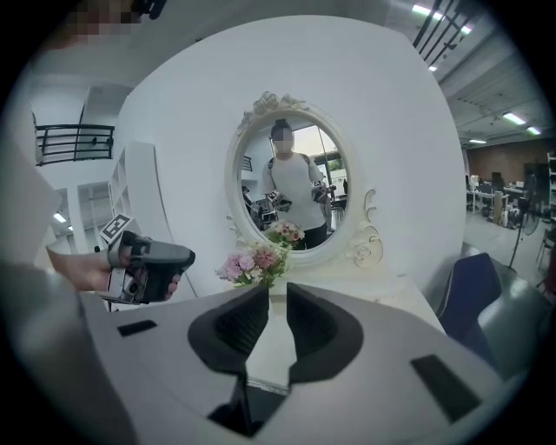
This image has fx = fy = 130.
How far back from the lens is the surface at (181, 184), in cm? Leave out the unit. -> 70.9
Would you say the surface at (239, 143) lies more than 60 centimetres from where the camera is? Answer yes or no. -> No.
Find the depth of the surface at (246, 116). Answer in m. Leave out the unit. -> 0.423
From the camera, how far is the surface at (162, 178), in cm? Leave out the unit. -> 78.4
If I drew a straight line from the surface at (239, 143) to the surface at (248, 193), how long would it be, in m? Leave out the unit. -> 0.217
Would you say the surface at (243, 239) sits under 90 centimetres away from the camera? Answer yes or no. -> Yes.
